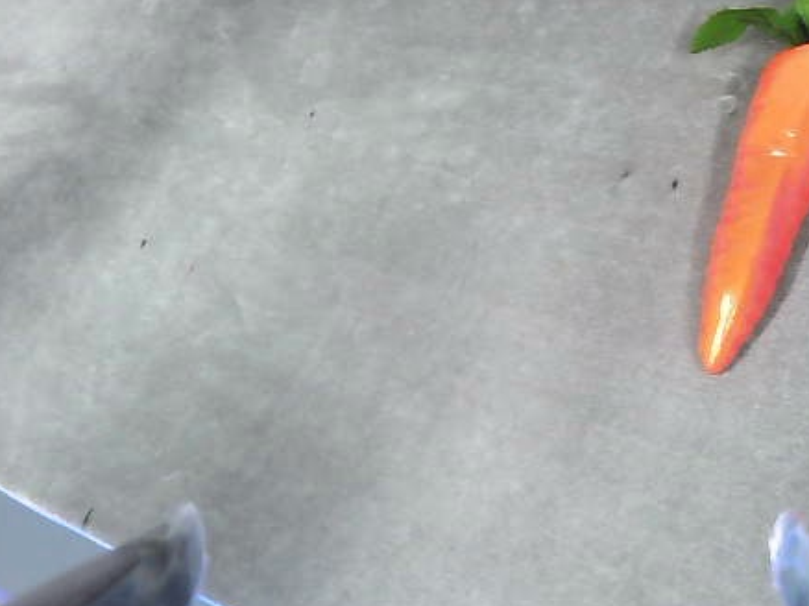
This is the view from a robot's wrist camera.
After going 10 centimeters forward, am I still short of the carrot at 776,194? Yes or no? yes
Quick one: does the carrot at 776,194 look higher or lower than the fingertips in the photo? higher
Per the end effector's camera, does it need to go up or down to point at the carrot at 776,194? up
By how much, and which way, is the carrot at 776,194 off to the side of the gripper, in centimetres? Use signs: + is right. +11.2
